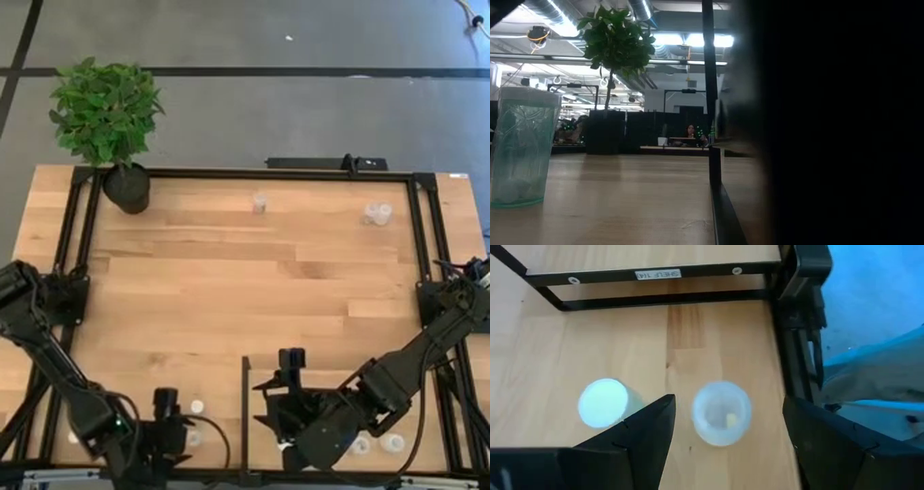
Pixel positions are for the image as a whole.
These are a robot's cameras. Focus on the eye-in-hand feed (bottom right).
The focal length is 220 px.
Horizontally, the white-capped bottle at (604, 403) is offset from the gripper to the left.
